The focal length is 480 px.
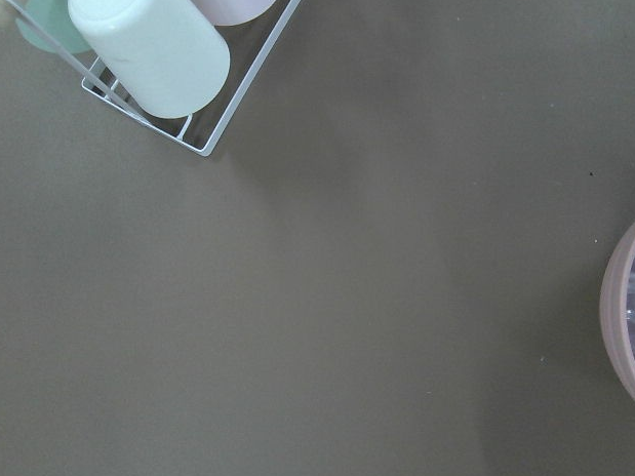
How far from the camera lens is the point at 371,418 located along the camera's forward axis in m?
0.371

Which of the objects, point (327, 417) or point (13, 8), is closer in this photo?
point (13, 8)

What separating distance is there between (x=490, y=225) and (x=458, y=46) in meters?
0.156

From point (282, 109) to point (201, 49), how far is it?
0.120 metres

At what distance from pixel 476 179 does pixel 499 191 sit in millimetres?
20

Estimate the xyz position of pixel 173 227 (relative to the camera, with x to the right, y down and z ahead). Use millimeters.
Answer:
(-122, -9, 407)

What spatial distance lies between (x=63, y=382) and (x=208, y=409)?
0.417 feet

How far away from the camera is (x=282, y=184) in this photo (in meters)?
0.404

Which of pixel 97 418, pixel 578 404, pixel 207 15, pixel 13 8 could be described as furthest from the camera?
pixel 97 418

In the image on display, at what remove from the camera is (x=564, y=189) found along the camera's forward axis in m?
0.381

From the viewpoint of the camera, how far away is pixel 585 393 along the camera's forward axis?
0.359 metres

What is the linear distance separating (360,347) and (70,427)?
24.8 centimetres

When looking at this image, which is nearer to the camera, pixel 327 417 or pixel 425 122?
pixel 327 417

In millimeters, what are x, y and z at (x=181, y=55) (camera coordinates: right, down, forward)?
(-83, -111, 291)

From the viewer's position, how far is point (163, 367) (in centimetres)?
39.2

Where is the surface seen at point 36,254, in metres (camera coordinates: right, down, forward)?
(-0.245, 0.015, 0.416)

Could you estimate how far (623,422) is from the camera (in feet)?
1.162

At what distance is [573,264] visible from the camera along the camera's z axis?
1.223ft

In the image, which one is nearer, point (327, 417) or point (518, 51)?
point (327, 417)

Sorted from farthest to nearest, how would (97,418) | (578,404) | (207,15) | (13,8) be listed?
(97,418) → (578,404) → (207,15) → (13,8)

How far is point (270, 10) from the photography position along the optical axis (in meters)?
0.425

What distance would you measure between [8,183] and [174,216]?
0.159 meters

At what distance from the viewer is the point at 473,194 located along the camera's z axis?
38.7 cm
